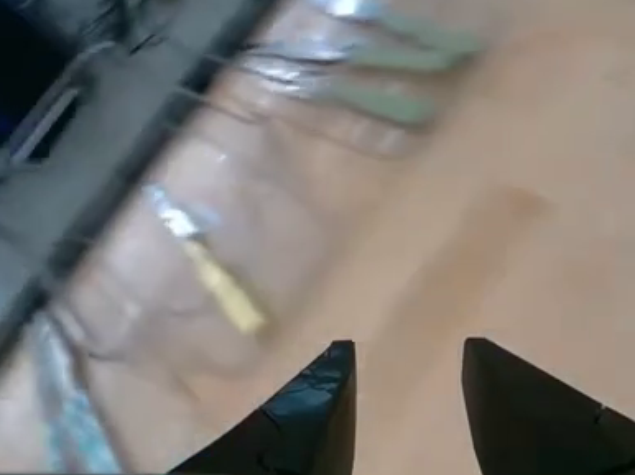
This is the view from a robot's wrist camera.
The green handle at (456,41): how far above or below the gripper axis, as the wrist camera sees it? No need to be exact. 9 cm up
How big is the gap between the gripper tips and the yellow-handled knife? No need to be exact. roughly 31 cm
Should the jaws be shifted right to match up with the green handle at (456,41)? yes
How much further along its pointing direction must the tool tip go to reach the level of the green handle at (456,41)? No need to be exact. roughly 35 cm
